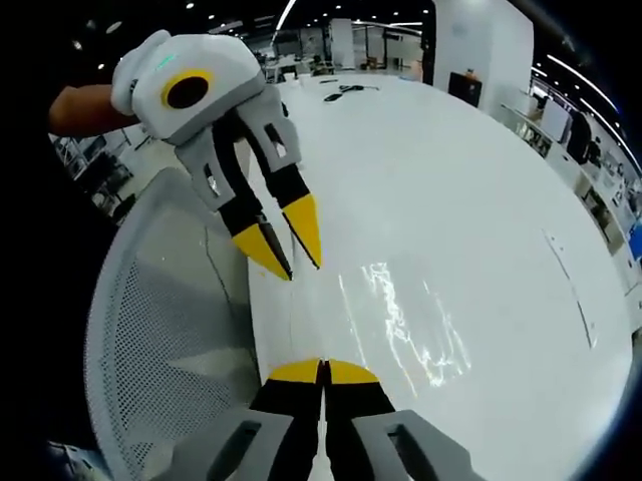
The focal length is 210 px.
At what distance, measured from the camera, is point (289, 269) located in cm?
14.6

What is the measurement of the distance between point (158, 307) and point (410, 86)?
1498mm

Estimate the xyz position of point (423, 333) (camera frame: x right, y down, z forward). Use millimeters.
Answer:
(115, 85, 211)

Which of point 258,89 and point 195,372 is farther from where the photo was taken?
point 195,372

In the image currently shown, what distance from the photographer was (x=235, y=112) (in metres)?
0.108

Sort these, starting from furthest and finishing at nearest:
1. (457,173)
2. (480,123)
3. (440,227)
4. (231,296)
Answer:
1. (480,123)
2. (457,173)
3. (440,227)
4. (231,296)

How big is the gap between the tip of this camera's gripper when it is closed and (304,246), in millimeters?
68

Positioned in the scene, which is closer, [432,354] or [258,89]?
[258,89]

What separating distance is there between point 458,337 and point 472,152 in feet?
1.669

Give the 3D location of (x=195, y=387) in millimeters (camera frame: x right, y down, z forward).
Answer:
(-127, 129, 154)

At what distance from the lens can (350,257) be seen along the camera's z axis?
27.4 cm

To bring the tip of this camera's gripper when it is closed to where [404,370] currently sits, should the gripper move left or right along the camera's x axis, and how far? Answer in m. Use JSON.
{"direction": "right", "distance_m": 0.076}

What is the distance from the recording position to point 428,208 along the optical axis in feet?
1.020

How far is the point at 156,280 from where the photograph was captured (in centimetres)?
18.0

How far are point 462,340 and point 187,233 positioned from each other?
1.211 ft

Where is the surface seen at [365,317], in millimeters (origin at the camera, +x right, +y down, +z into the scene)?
(48, 66, 229)

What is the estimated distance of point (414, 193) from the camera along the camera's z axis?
332 millimetres

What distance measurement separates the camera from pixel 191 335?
0.188 metres

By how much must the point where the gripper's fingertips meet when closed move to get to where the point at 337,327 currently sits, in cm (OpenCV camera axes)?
(0.5, 2.1, 9.8)

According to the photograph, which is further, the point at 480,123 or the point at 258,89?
the point at 480,123

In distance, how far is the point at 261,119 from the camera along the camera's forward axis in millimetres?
112

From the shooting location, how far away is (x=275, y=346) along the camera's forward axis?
0.219 m

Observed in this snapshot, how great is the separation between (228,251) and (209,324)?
115mm

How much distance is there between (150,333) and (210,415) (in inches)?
3.95

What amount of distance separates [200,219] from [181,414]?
0.246 meters

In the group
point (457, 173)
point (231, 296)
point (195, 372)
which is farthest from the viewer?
point (457, 173)

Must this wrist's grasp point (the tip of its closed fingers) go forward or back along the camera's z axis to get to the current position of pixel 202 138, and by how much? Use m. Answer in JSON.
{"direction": "back", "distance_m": 0.018}
